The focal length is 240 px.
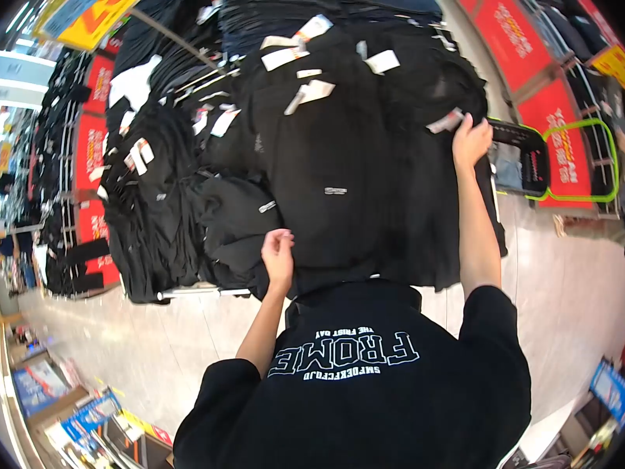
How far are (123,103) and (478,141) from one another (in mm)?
1288

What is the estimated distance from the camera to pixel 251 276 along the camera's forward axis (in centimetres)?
67.0

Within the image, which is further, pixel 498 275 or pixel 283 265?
pixel 283 265

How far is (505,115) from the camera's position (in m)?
0.99

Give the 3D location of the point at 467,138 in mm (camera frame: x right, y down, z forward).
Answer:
(323, -201, 395)

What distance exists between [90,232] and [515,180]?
265.1 centimetres

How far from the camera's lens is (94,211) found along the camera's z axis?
1.19 m

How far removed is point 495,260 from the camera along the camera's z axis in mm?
305

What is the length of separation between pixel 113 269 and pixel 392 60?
73.92 inches

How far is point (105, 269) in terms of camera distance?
3.841ft

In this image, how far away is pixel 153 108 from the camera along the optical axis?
1.900 feet

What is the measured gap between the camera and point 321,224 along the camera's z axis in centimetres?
61.2

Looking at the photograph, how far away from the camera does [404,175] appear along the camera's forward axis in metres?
0.53

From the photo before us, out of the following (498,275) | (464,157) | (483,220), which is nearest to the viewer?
(498,275)

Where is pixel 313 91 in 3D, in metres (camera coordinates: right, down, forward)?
(0.003, -0.285, 0.418)

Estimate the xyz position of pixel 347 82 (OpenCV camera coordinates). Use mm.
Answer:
(74, -319, 430)

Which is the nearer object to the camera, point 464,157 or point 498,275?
point 498,275

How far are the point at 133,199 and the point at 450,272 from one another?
1.10 m

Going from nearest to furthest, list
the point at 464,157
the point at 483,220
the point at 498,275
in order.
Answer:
the point at 498,275, the point at 483,220, the point at 464,157

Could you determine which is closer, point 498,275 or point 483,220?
point 498,275

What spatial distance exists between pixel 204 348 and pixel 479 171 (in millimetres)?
2100

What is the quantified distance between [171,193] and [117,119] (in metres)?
0.54

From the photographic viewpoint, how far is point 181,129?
0.65 meters
